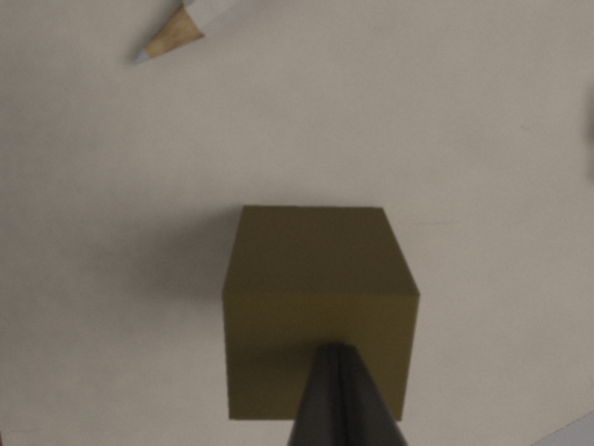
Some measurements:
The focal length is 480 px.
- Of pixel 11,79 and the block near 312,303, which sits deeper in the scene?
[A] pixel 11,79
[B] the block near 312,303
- A
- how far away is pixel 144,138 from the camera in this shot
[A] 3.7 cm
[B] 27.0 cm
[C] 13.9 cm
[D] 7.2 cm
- C
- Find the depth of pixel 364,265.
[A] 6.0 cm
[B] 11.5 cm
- B
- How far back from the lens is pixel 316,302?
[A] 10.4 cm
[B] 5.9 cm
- A
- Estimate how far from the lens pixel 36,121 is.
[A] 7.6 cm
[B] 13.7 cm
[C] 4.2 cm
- B
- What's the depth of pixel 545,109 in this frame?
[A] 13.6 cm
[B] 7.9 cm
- A
